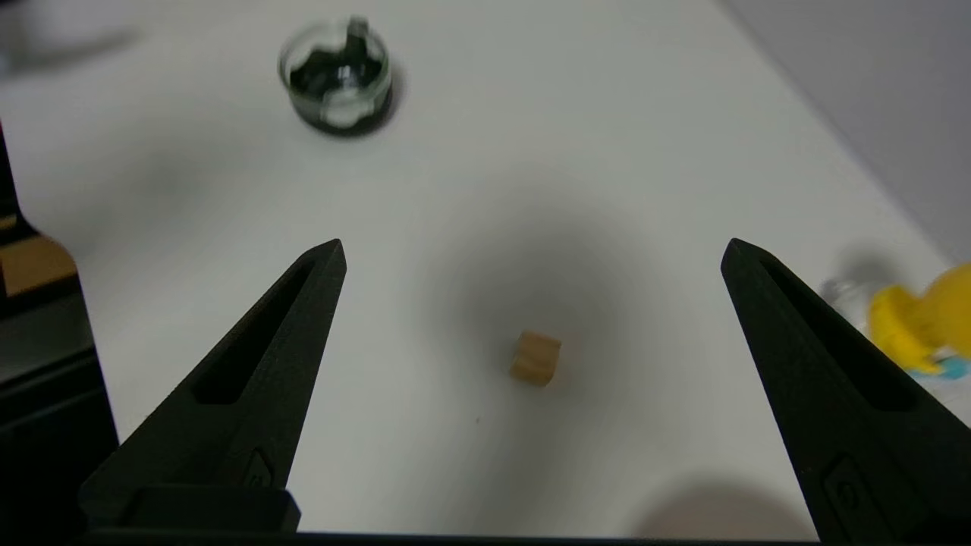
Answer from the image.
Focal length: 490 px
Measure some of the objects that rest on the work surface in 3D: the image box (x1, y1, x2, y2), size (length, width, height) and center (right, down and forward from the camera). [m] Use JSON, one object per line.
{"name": "small wooden cube", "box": [510, 331, 561, 387], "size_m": [0.028, 0.025, 0.027], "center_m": [0.030, 0.056, 0.313]}
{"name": "clear glass bowl", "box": [278, 17, 392, 136], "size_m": [0.081, 0.076, 0.049], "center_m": [-0.109, -0.142, 0.372]}

